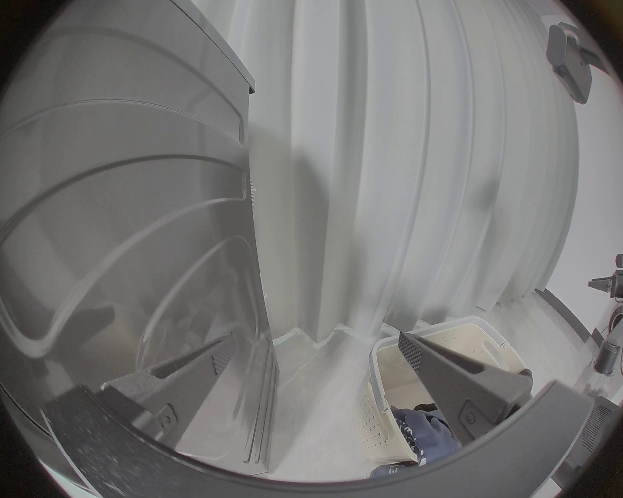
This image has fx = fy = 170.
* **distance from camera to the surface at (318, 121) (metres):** 0.367
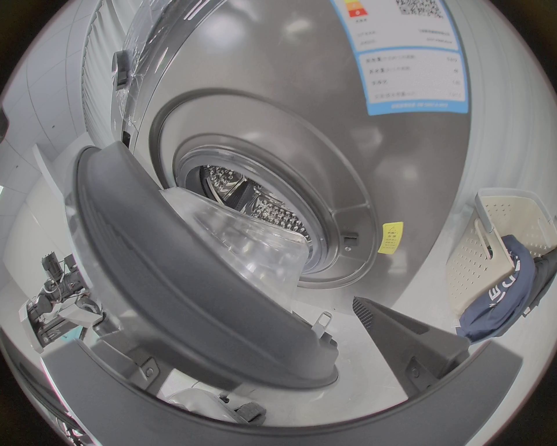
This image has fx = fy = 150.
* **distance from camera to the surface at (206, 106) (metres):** 0.113
